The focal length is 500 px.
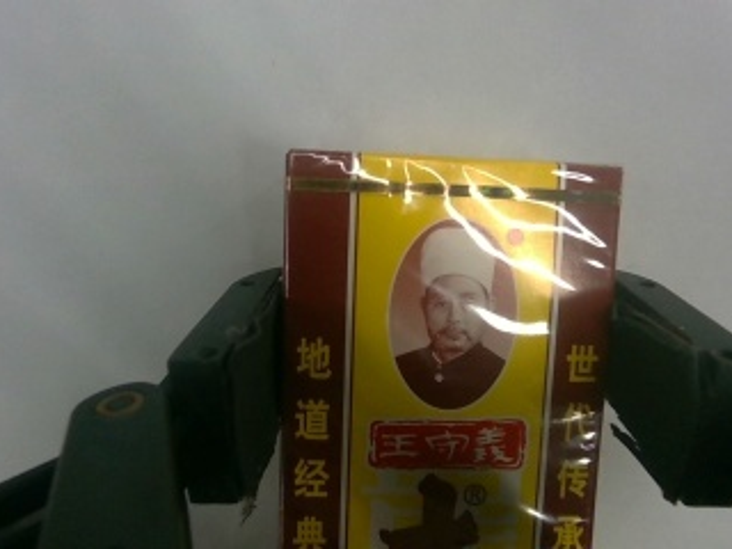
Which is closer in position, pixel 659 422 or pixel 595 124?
pixel 659 422

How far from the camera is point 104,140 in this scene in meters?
0.119

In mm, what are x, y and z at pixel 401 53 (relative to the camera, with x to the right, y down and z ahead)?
(9, -53, 119)

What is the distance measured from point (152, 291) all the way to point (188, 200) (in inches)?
0.94

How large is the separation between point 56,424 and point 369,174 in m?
0.106

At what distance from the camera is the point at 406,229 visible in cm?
8.1

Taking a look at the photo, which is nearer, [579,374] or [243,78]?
[579,374]

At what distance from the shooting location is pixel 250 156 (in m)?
0.121

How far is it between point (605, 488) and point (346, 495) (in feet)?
0.286

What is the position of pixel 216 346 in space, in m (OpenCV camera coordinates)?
(-0.021, 0.010, 0.071)

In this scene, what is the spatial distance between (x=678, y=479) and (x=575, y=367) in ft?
0.073

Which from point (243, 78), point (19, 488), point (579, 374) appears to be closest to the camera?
point (19, 488)

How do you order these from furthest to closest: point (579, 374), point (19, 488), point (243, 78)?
point (243, 78), point (579, 374), point (19, 488)

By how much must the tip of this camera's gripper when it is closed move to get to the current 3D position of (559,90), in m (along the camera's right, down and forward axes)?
(0.033, -0.055, 0.010)

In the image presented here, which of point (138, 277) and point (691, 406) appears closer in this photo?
point (691, 406)

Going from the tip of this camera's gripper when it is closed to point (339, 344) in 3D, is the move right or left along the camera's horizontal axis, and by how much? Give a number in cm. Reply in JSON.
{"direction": "left", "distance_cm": 2.0}

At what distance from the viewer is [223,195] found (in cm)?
12.1

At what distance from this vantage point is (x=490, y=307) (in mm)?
82

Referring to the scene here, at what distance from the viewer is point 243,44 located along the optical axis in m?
0.118

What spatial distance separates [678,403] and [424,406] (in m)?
0.039

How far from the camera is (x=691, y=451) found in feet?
0.217

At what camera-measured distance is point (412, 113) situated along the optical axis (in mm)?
121

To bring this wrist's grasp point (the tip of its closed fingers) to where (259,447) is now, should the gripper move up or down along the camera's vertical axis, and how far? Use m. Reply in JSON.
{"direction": "down", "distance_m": 0.018}

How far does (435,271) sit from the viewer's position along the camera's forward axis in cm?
8.2

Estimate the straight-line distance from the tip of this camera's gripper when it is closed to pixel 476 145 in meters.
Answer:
0.044

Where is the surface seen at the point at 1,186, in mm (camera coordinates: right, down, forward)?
(-84, -20, 120)

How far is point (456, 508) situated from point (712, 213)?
102 mm
